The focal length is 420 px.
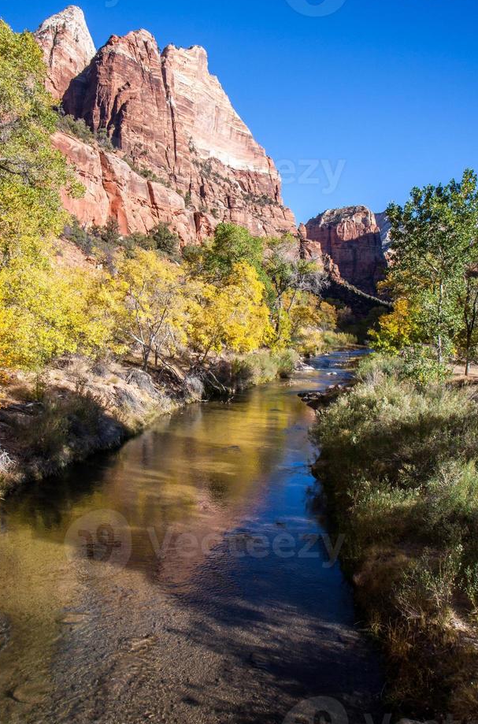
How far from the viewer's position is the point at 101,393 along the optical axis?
1721cm

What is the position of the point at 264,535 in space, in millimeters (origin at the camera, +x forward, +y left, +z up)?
(8980, -567, -3770)

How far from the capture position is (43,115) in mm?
13537

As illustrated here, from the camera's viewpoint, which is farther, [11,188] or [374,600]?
[11,188]

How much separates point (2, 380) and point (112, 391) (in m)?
7.44

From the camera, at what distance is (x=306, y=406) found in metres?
22.8

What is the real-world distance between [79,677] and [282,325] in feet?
121

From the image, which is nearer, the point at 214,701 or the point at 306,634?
the point at 214,701

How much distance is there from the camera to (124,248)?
5597cm

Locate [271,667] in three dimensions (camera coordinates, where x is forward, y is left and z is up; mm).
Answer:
(5199, -409, -3866)

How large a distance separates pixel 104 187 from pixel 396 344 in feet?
194

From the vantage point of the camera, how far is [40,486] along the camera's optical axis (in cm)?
1129

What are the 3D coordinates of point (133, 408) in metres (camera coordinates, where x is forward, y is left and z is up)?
(18.16, 4.60, -2.03)

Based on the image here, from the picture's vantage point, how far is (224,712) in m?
4.54

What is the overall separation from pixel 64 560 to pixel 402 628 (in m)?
5.89

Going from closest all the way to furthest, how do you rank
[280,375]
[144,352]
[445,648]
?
[445,648] → [144,352] → [280,375]

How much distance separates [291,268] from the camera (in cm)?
4081

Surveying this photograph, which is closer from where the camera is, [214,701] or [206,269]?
[214,701]

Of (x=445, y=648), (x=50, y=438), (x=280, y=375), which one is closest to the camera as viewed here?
(x=445, y=648)

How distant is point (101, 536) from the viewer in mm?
8780

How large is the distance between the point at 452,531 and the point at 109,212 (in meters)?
71.6

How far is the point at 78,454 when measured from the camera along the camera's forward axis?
43.8ft

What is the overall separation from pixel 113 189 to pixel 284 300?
41129mm
